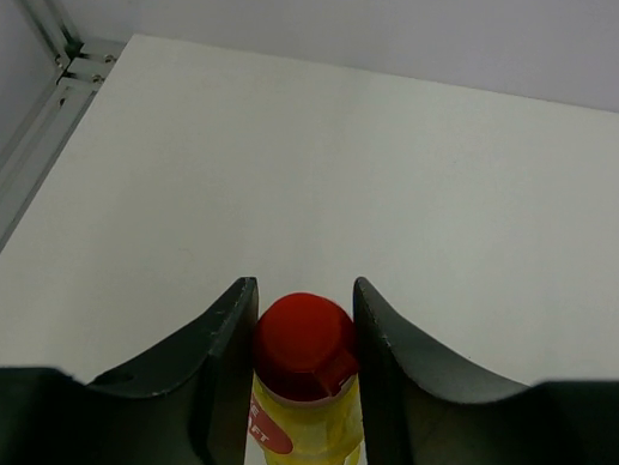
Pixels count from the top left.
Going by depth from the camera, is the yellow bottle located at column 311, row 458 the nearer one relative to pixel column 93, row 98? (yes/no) Yes.
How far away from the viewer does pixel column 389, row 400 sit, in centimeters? 8 centimeters.
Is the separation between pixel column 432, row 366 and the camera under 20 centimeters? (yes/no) Yes.
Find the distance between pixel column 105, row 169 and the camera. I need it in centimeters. 41 centimeters.
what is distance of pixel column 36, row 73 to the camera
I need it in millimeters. 501 millimeters.
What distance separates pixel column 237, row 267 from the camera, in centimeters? 36 centimeters.
